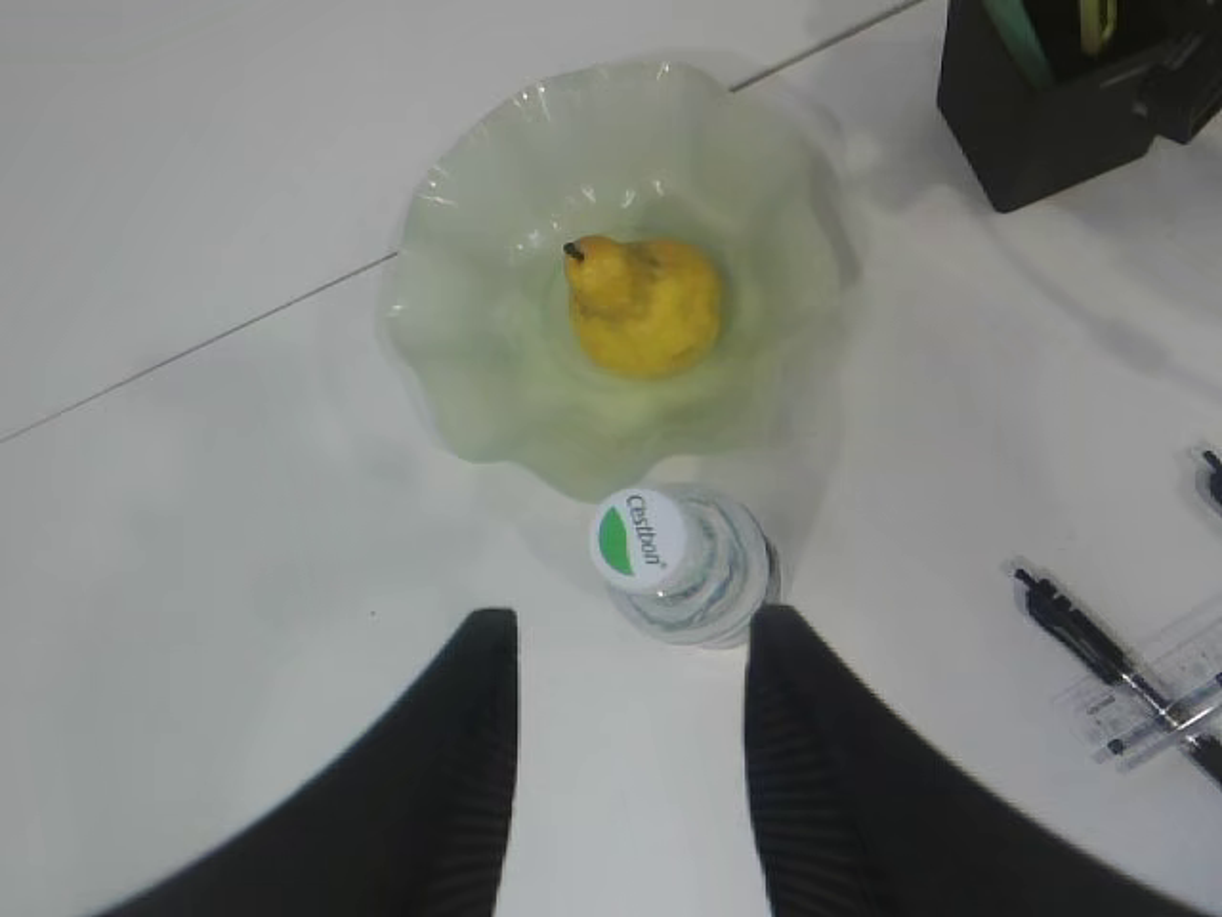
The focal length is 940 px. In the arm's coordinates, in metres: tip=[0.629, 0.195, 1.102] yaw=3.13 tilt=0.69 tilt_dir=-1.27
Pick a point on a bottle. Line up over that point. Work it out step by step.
Bottle: pixel (684, 562)
Going straight down, the gripper lands at: (793, 697)
Offset right in the image ~ -0.018 m
Offset up in the image ~ 0.036 m
Image right, in the arm's axes = (cos(yaw), sin(yaw)) = (cos(3.13), sin(3.13)) = (-1.000, 0.012)
Image up, in the arm's axes = (-sin(yaw), cos(yaw)) = (-0.012, -1.000)
Move = offset right * image right + offset up * image up = -0.018 * (-1.000, 0.012) + 0.036 * (-0.012, -1.000) = (0.018, -0.036) m
Target = tip + move = (0.629, 0.195) + (0.018, -0.036) = (0.647, 0.159) m
Distance to move = sqrt(0.018**2 + (-0.036)**2) = 0.040 m
Lined up to begin with (within 0.02 m)? 0.040 >= 0.02, so no
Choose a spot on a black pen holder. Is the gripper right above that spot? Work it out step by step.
Black pen holder: pixel (1033, 142)
Going straight down, the gripper lands at: (793, 697)
Offset right in the image ~ 0.110 m
Offset up in the image ~ 0.221 m
Image right, in the arm's axes = (cos(yaw), sin(yaw)) = (cos(3.13), sin(3.13)) = (-1.000, 0.012)
Image up, in the arm's axes = (-sin(yaw), cos(yaw)) = (-0.012, -1.000)
Move = offset right * image right + offset up * image up = 0.110 * (-1.000, 0.012) + 0.221 * (-0.012, -1.000) = (-0.113, -0.220) m
Target = tip + move = (0.629, 0.195) + (-0.113, -0.220) = (0.516, -0.025) m
Distance to move = sqrt((-0.113)**2 + (-0.220)**2) = 0.247 m
Lined up (within 0.02 m)? 0.247 >= 0.02, so no
